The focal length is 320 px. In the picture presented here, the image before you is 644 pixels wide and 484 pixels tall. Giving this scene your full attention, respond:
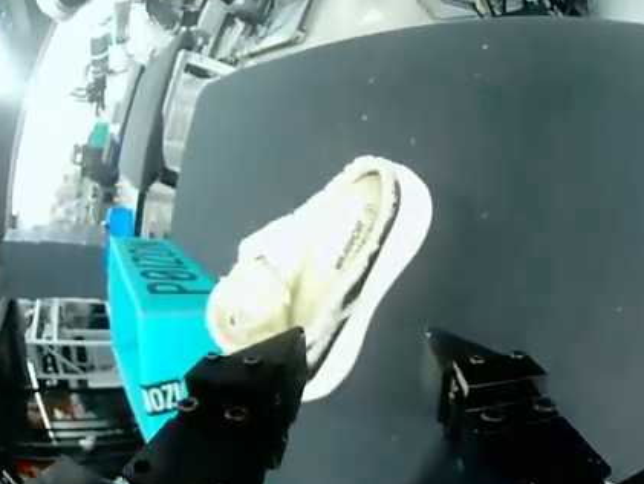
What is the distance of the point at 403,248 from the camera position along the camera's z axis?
252 millimetres

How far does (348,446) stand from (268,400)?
0.287 m

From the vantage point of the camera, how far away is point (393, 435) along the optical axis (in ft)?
0.860

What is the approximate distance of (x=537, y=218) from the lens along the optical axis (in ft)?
0.609

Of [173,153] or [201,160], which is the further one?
[173,153]

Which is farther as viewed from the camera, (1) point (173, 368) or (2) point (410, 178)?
(1) point (173, 368)

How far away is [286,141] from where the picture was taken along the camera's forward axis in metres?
0.398

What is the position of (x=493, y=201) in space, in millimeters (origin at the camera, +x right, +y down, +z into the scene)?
(124, -28, 211)

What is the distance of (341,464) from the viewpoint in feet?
1.012

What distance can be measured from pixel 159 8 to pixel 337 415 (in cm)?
47.7

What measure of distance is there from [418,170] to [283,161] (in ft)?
0.641

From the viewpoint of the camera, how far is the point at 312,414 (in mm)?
343

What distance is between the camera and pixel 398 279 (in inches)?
10.58

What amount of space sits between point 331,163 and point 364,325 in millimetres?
169

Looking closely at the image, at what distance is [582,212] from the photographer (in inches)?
6.37

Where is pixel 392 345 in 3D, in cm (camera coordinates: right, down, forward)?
(6.0, 9.2, 27.0)

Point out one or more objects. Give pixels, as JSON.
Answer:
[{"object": "shoe", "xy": [325, 262]}]

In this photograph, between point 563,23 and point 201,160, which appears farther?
point 201,160
